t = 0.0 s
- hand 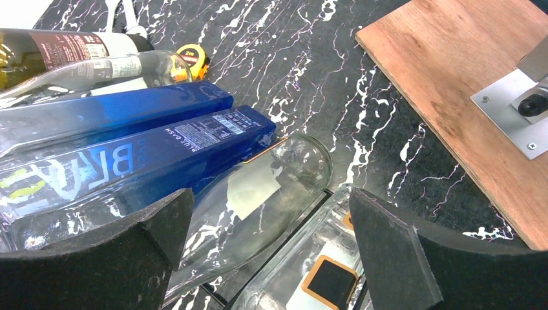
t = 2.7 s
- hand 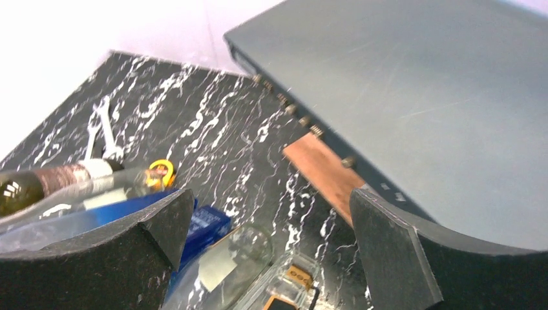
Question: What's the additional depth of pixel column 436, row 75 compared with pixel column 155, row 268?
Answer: 19.0 centimetres

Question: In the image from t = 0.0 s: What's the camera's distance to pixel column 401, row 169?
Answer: 36.2 centimetres

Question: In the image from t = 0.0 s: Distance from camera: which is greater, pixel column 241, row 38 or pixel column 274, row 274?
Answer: Pixel column 241, row 38

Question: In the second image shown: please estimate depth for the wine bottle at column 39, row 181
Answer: 42.7 centimetres

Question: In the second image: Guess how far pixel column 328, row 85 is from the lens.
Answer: 30.4 centimetres

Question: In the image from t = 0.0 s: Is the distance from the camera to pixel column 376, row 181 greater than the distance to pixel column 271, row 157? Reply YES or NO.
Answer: YES

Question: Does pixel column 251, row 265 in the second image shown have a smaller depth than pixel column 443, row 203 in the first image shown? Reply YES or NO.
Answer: NO

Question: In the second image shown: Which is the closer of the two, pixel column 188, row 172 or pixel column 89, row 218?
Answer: Pixel column 89, row 218

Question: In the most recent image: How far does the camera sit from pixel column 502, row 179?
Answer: 22.7 centimetres

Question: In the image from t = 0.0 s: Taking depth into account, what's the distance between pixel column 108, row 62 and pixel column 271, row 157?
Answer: 27.4 centimetres

